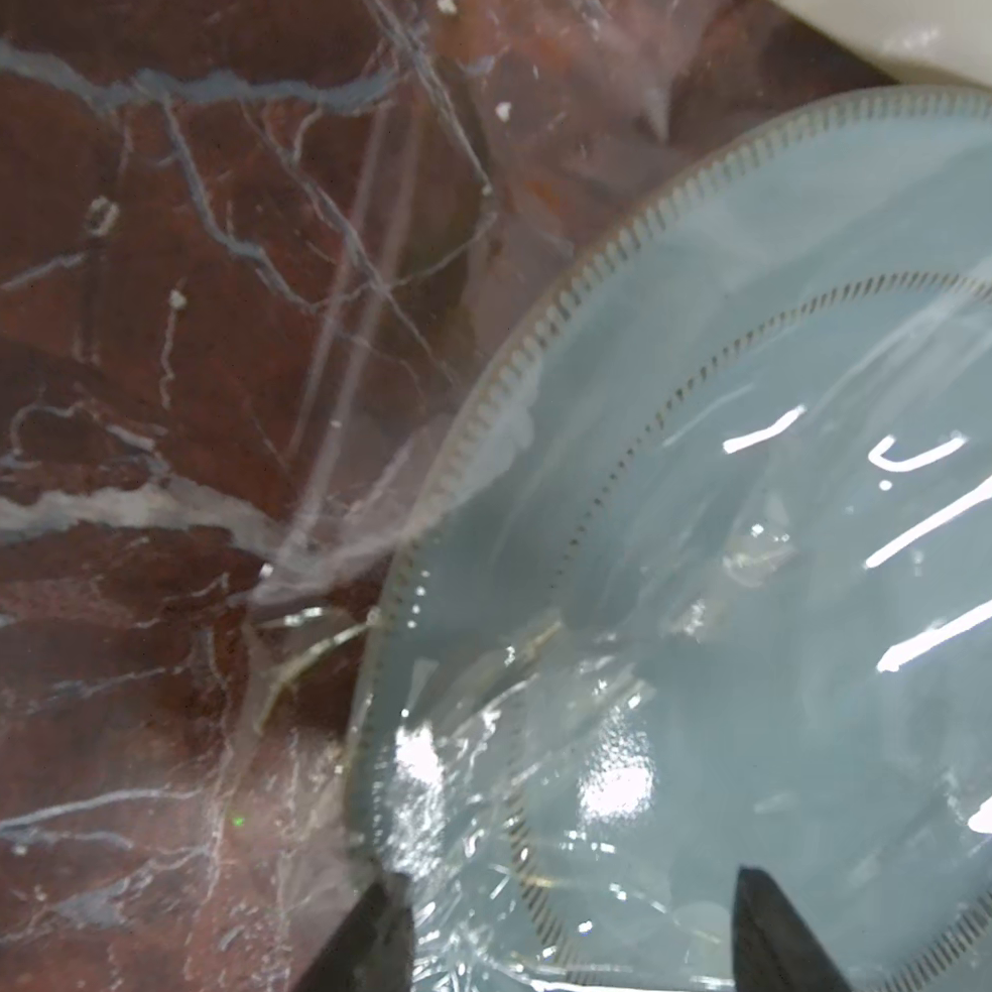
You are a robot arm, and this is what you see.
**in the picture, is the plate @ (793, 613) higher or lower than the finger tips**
The plate @ (793, 613) is higher in the picture.

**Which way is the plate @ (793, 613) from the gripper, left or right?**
Right, no doubt.

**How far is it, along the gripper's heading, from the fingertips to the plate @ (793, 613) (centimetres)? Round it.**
Roughly 5 centimetres.

